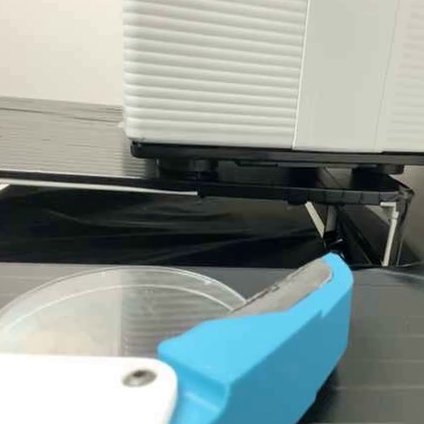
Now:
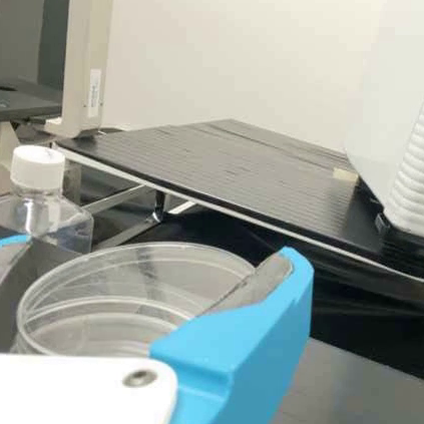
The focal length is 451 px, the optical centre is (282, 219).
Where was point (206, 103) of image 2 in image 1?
out of view
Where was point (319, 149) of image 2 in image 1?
[116, 108]
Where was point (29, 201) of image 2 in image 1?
out of view
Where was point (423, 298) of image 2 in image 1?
[250, 225]
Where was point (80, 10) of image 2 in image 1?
out of view
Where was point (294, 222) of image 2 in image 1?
[45, 170]
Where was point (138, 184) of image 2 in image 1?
out of view
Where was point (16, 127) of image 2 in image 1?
out of view
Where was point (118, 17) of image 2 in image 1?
out of view
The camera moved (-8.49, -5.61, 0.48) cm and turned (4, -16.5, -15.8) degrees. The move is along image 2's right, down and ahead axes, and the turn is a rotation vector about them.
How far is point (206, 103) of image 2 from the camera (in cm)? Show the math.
In image 1: out of view, so can't triangulate
Depth ≈ 126.0 cm
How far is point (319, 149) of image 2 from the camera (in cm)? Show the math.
In image 1: (116, 108)
Lens distortion: small
With the camera's turn undone = (116, 108) rotated by (-4, 16.5, 15.8) degrees = (282, 124)
Parallax in x = 282 − 319 = -37 px
Pixels from centre = 282 − 282 = 0 px
Depth = (focal length × move right − pixels from centre × move ahead) ÷ parallax = (451 × (-8.49) − 0 × 0.48) ÷ (-37) = (-3828.99 − 0) ÷ (-37) = -3828.99 ÷ (-37) = 103.5 cm
